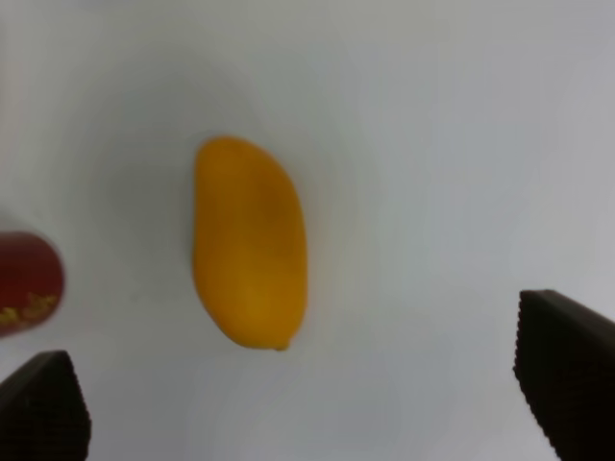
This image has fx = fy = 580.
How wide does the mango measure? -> ~6.4 cm
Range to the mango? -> ~31.8 cm
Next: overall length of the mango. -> ~11.8 cm
